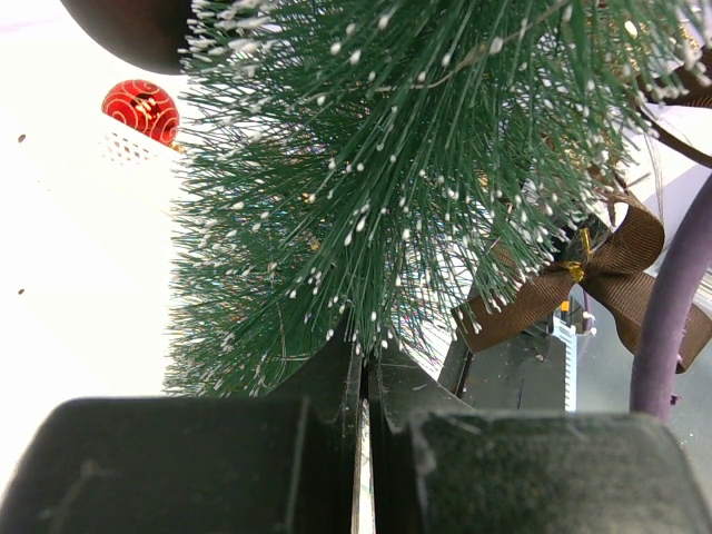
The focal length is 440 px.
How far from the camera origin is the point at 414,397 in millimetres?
78

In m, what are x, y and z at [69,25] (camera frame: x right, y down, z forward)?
(-0.440, -0.365, 0.647)

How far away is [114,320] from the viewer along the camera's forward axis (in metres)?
0.354

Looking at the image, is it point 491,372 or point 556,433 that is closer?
point 556,433

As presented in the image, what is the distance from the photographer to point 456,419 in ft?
0.108

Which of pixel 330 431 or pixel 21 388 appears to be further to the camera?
pixel 21 388

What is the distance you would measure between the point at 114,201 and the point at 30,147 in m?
0.111

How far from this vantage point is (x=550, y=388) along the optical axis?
0.483m

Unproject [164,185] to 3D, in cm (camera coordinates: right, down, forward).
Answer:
(-21.9, -9.1, 47.9)

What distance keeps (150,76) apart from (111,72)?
50mm

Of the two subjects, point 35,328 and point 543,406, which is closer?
point 35,328

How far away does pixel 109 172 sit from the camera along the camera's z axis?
0.467 metres

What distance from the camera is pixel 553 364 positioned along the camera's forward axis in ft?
1.685

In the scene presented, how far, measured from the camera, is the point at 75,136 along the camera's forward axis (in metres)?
0.470

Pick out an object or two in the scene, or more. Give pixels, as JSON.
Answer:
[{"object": "brown bow", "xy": [590, 278]}]

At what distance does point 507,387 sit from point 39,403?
1.363 ft

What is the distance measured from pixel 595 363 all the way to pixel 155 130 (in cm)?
60.2

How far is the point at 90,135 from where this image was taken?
456mm
